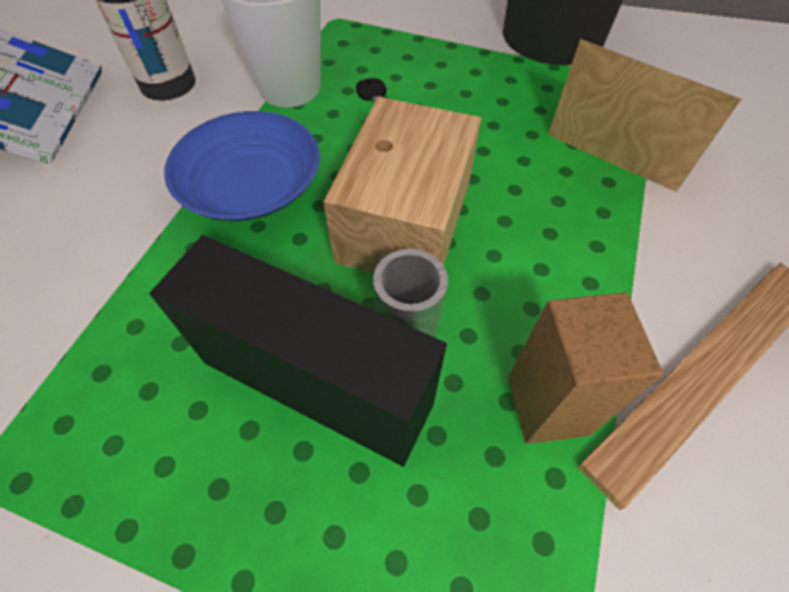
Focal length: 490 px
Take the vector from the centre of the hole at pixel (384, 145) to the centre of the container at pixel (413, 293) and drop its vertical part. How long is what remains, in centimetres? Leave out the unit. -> 8.5
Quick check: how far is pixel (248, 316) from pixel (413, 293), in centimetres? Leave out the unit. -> 9.8
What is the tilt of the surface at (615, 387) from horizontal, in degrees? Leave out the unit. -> 90
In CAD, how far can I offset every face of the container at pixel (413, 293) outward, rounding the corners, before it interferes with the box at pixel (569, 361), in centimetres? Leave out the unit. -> 4.2
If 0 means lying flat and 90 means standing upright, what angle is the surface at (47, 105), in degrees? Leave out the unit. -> 26
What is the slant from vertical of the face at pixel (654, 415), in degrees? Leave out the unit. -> 90
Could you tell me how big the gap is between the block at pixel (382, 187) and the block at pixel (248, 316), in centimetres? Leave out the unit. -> 5.3
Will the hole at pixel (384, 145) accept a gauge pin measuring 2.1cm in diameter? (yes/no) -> No.
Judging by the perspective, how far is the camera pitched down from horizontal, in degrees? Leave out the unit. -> 58
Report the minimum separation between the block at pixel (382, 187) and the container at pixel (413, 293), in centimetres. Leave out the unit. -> 1.2
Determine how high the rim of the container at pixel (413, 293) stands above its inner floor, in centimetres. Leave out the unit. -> 4.6
